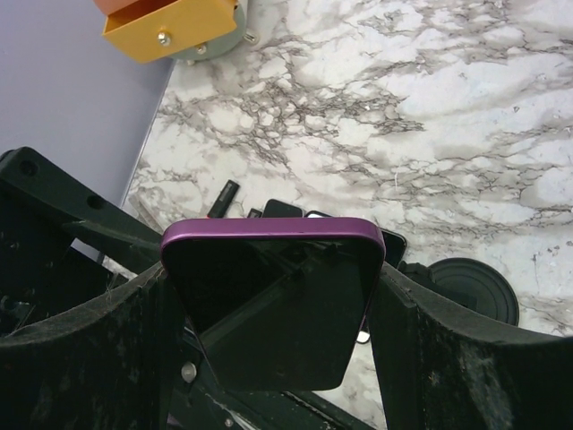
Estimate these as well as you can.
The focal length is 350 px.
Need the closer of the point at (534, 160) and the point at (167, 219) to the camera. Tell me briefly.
the point at (534, 160)
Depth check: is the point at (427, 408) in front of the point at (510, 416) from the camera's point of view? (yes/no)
No
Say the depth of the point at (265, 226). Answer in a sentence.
That's 10.4 cm.
